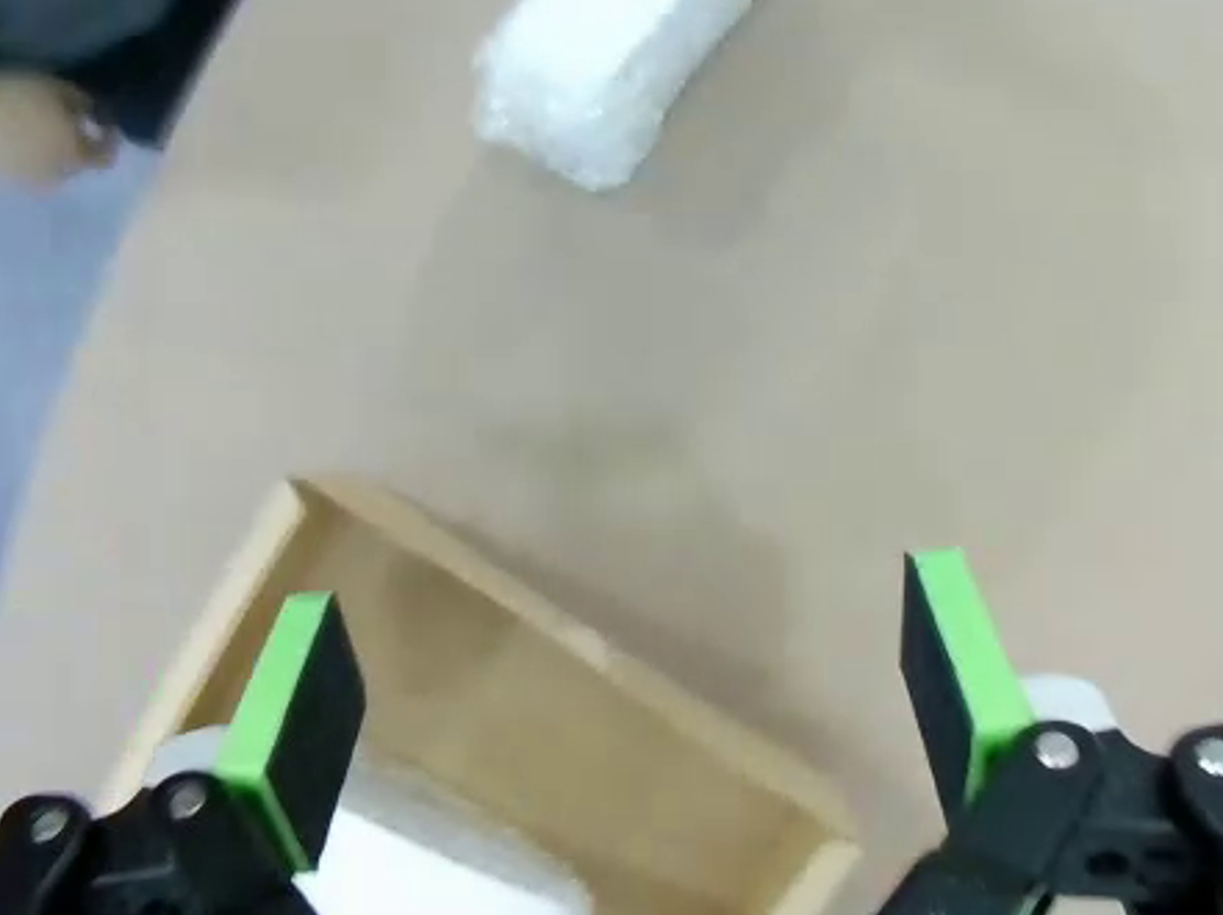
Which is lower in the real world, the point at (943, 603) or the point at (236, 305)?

The point at (236, 305)

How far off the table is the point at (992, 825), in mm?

336 millimeters

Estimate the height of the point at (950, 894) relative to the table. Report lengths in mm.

344 millimeters

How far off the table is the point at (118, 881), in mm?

342 millimeters

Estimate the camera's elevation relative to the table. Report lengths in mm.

429 millimeters

